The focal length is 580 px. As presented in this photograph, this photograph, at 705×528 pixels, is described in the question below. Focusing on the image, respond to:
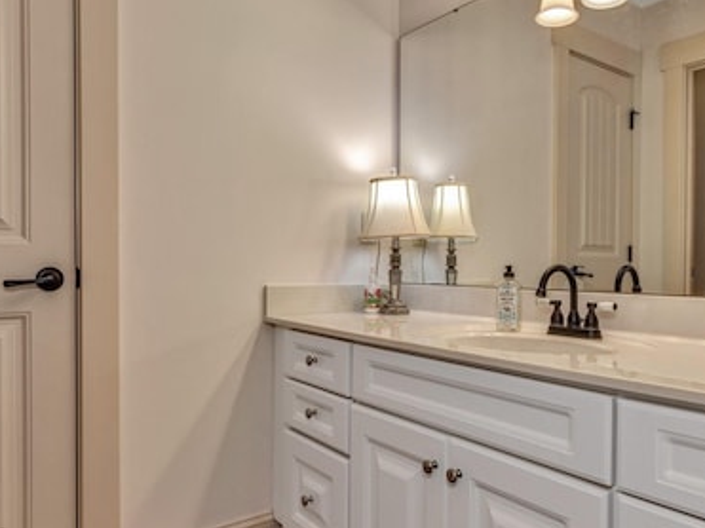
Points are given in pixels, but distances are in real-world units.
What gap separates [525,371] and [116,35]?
56.4 inches

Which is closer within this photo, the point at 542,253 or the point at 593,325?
the point at 593,325

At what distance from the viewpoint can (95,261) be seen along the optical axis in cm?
165

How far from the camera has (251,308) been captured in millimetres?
1934

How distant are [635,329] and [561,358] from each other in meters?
0.50

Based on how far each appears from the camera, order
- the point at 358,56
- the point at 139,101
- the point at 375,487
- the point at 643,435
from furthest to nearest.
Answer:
the point at 358,56, the point at 139,101, the point at 375,487, the point at 643,435

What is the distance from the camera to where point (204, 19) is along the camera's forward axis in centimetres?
186

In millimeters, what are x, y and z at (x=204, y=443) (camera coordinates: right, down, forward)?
(-458, 562, 1852)

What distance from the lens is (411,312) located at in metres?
2.13

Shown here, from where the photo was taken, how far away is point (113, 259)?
167 centimetres

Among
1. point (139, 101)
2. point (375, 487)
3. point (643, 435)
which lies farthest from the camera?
point (139, 101)

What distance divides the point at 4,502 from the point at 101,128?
1.01 m

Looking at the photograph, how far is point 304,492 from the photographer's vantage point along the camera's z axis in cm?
176

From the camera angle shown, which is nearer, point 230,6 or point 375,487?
point 375,487

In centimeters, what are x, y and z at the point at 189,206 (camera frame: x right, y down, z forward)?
(-49, -17, 183)

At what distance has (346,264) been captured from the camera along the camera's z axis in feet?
7.03

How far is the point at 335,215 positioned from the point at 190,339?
0.66 meters

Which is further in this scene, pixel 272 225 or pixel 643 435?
pixel 272 225

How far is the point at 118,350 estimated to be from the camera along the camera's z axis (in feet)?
5.56

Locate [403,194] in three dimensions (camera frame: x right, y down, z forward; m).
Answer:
(0.18, -0.24, 2.01)

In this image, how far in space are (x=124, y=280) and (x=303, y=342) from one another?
0.54 metres

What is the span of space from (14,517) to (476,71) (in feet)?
6.27

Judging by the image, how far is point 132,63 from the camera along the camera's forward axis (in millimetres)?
1744
